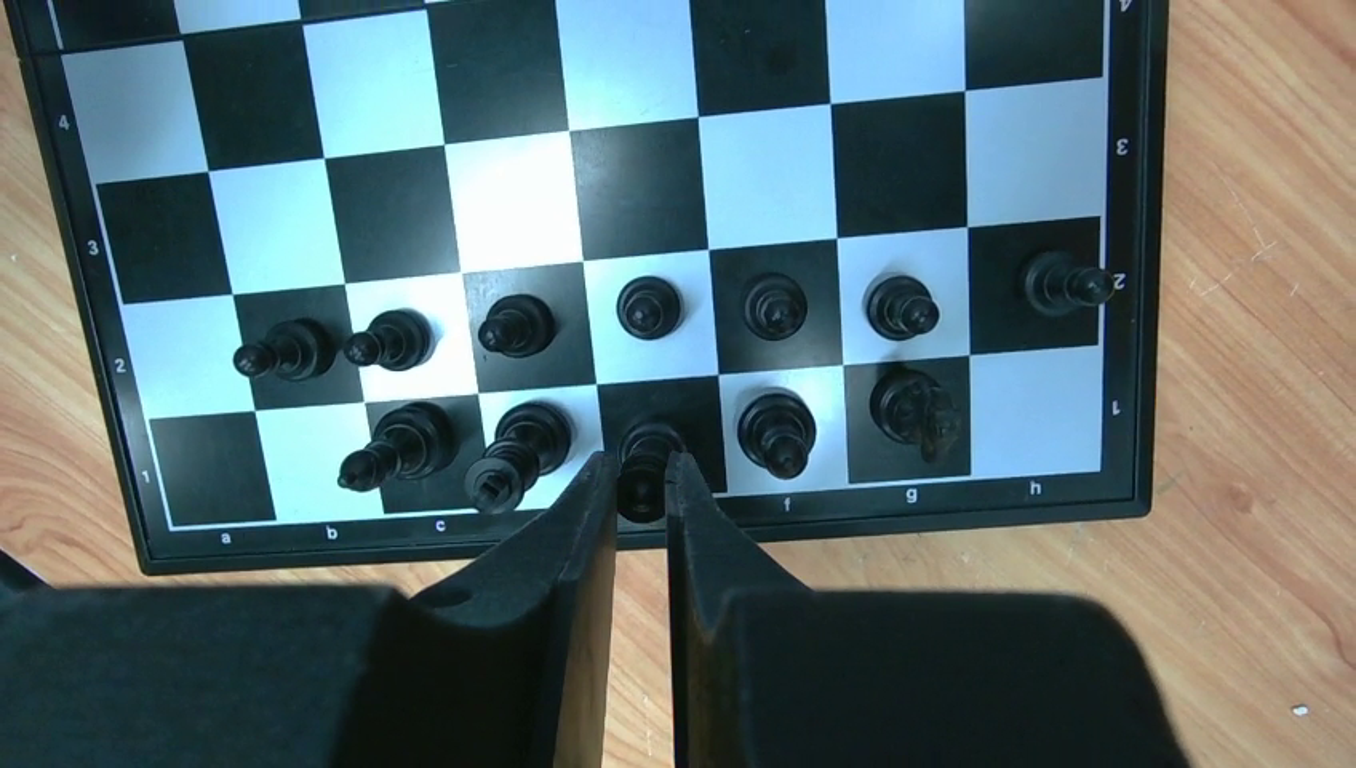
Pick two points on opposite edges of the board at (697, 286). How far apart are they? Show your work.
Actual size: about 27.6 cm
Edges: (75, 286), (1156, 286)
Size in pixels = 1156 - 75 = 1081 px
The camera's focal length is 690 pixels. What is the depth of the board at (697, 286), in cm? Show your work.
Distance from the camera = focal length * actual size / size in pixels = 690 * 27.6 / 1081 = 17.6 cm
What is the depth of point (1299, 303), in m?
0.18
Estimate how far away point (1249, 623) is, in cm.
19.6
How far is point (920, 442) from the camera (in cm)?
16.1
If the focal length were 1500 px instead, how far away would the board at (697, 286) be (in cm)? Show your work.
Distance from the camera = focal length * actual size / size in pixels = 1500 * 27.6 / 1081 = 38.3 cm
